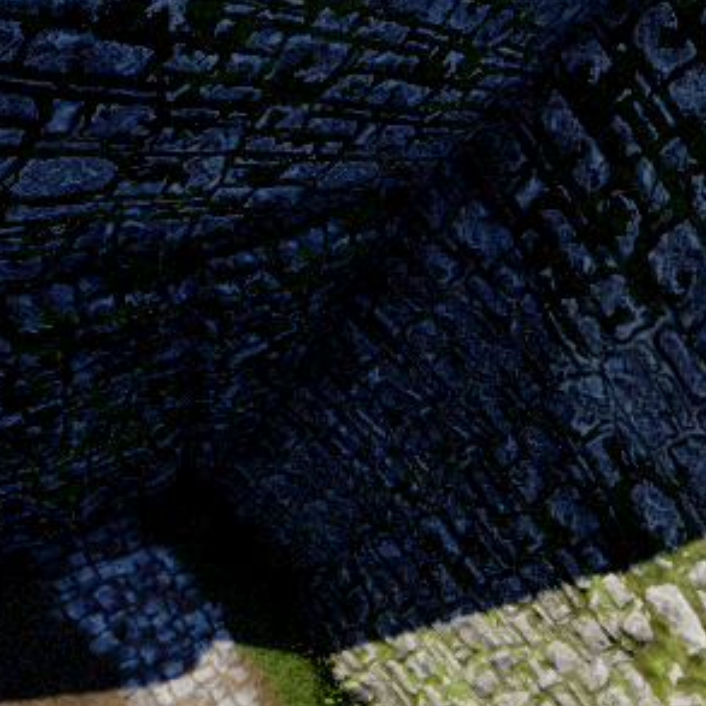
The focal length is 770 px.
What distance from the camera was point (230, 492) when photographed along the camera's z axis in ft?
44.7

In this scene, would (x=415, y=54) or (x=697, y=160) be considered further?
(x=697, y=160)

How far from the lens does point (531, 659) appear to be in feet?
36.6

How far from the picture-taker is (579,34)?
964cm

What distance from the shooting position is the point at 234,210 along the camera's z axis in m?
9.08

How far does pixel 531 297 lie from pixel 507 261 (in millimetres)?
586

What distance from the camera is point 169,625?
39.8ft

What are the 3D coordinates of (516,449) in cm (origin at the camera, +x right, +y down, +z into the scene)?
(241, 143, 1095)

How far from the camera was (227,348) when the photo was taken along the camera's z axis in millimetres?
10496

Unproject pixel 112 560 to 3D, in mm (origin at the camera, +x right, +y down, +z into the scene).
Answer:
(-3729, 3331, 12274)

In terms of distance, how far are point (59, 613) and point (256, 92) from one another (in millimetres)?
8021

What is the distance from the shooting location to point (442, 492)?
11.7 m

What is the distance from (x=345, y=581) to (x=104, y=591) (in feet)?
12.4

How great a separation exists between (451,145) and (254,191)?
293 cm

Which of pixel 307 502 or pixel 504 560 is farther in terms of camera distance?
pixel 307 502

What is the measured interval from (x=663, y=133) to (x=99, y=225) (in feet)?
20.4

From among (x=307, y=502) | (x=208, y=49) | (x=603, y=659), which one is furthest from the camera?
(x=307, y=502)

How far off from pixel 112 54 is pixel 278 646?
31.9ft

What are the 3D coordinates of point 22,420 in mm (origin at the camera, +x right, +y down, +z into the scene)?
(-3732, 867, 9400)

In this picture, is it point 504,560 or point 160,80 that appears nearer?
point 160,80

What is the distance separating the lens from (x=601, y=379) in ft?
33.1

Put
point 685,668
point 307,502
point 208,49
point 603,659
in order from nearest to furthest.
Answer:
point 208,49 → point 685,668 → point 603,659 → point 307,502

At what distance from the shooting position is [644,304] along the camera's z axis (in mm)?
9542
